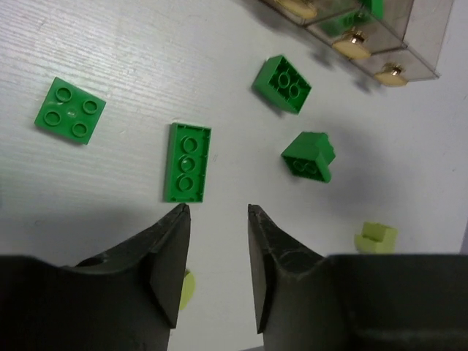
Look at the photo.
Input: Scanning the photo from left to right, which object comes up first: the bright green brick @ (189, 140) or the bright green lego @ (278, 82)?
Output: the bright green brick
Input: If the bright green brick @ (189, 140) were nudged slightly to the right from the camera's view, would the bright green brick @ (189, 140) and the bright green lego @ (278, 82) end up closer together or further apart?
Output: closer together
